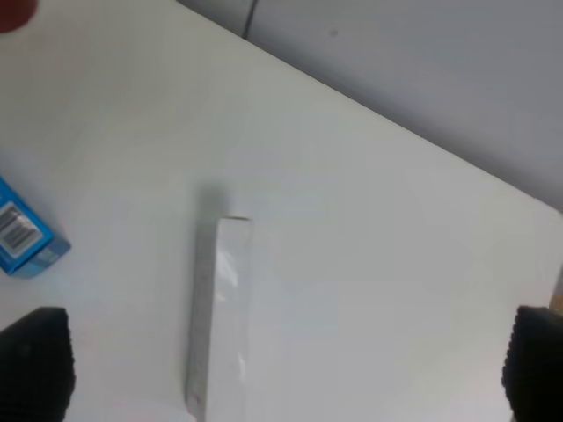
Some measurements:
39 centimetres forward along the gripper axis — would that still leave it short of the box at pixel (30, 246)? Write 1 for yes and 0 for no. 0
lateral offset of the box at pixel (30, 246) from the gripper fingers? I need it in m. Estimate: 0.183 metres to the left.
